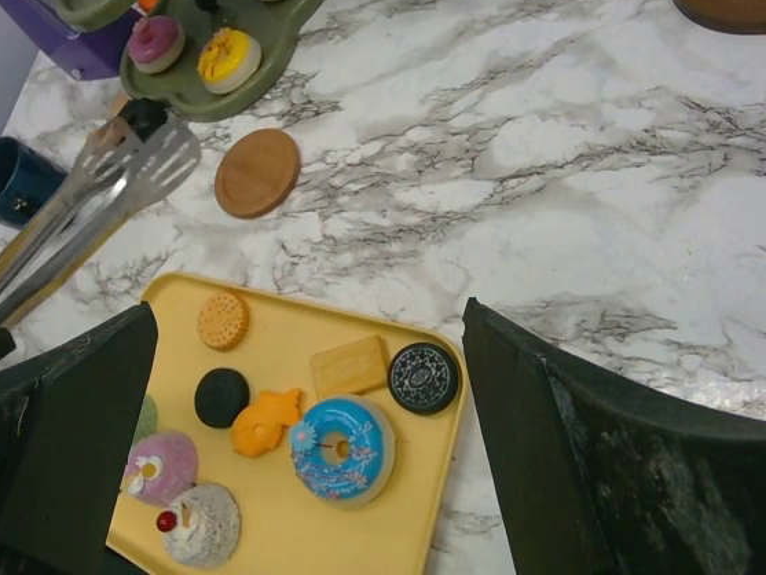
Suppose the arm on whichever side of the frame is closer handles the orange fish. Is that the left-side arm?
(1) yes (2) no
1

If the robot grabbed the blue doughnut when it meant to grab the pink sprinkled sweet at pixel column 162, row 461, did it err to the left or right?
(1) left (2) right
2

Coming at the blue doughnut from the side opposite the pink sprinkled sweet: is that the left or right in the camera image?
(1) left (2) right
2

